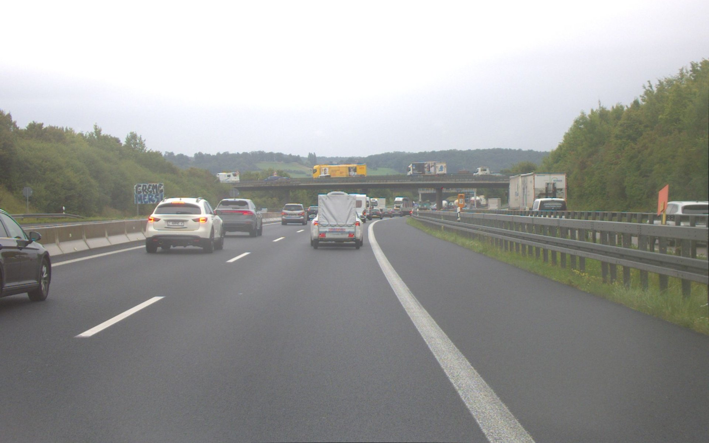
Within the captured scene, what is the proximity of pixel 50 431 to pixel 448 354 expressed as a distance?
17.6 feet

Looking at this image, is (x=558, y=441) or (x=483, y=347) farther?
(x=483, y=347)

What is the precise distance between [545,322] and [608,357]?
3.76m

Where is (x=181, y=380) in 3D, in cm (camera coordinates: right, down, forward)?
(-147, 140, 1090)

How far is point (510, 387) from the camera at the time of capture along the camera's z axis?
10.6 meters

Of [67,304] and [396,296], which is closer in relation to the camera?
[67,304]

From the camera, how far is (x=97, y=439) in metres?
8.17

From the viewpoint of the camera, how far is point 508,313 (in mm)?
17721

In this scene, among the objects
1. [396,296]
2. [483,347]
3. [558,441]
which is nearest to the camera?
[558,441]

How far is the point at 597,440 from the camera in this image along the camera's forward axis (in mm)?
8221

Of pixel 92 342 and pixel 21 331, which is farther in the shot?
pixel 21 331

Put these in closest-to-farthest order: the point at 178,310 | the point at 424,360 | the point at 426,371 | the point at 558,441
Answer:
1. the point at 558,441
2. the point at 426,371
3. the point at 424,360
4. the point at 178,310

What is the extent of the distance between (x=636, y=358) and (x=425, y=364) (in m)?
2.13

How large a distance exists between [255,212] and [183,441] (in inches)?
1856

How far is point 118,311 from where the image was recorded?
17587 mm

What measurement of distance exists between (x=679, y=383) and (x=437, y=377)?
209 centimetres

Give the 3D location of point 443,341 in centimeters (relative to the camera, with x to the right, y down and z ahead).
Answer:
(101, 136, 1396)

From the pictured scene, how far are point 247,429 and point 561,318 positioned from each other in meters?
8.94

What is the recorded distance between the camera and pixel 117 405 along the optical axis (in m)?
9.45

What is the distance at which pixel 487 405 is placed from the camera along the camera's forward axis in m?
9.58

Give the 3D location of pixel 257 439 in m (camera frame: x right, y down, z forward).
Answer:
(-0.61, 1.43, 8.14)

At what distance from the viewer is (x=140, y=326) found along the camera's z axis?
50.8 ft

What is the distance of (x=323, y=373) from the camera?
1137cm
